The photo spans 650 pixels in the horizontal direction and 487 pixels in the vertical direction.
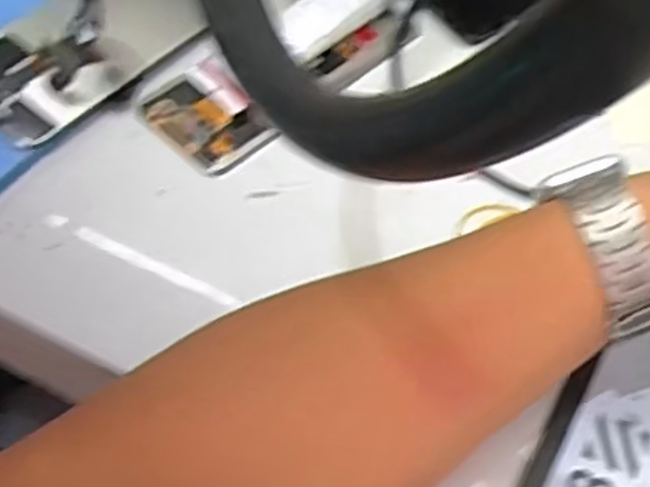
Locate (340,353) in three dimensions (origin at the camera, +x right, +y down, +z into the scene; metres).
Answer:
(0.007, 0.039, 0.287)

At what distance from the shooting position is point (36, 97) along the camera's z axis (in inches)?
19.33

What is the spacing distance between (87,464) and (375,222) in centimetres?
19.6

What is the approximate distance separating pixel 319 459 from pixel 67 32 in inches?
12.27

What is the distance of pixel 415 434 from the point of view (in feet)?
0.944

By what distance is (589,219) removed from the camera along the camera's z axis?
11.12 inches

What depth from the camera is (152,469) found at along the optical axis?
284 millimetres

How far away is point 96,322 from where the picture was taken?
0.452m

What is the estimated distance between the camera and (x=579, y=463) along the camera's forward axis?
1.090ft

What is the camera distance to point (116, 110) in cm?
49.2

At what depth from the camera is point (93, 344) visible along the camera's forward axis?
1.484 ft

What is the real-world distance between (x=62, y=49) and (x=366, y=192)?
0.615ft

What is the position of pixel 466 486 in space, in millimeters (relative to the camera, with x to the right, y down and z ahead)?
(62, 106, 339)

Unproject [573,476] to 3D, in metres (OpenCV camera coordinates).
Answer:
(0.107, 0.101, 0.329)

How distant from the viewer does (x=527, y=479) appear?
1.093 feet

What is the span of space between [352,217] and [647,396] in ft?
0.573
